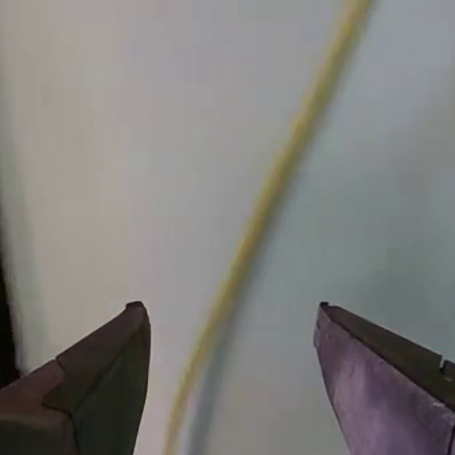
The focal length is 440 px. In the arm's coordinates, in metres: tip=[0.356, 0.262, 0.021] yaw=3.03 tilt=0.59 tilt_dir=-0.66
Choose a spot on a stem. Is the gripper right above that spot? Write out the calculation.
Stem: pixel (263, 221)
Going straight down, the gripper lands at: (263, 309)
Gap right in the picture ≈ 0.000 m
Gap up in the picture ≈ 0.025 m
Picture right, in the arm's axes = (cos(yaw), sin(yaw)) = (cos(3.03), sin(3.03)) = (-0.994, 0.111)
Picture up, in the arm's axes = (-sin(yaw), cos(yaw)) = (-0.111, -0.994)
Move = gap right × picture right + gap up × picture up = 0.000 × (-0.994, 0.111) + 0.025 × (-0.111, -0.994) = (-0.003, -0.025) m
Target = tip + move = (0.356, 0.262) + (-0.003, -0.025) = (0.353, 0.237) m
Distance to move = √((-0.003)² + (-0.025)²) = 0.025 m
Lined up (within 0.02 m)? 0.025 ≥ 0.02, so no
